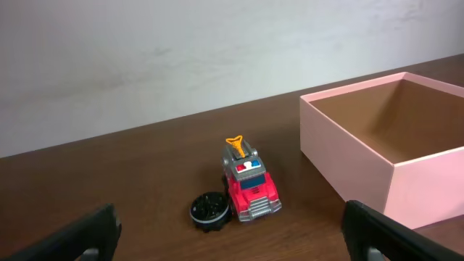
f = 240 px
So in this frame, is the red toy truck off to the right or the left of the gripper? right
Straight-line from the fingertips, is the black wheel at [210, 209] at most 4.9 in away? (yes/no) no
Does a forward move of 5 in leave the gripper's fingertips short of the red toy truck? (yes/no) yes
